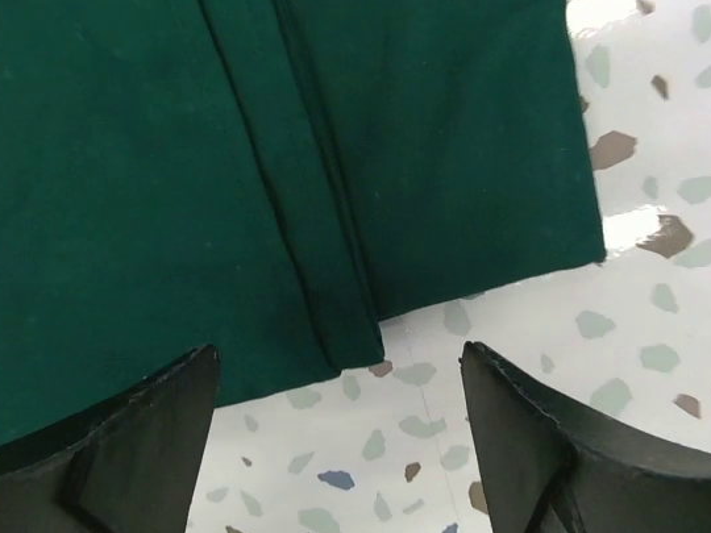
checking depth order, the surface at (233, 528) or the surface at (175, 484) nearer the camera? surface at (175, 484)
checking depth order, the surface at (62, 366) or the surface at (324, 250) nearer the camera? surface at (324, 250)
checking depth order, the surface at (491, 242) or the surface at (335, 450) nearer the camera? surface at (491, 242)
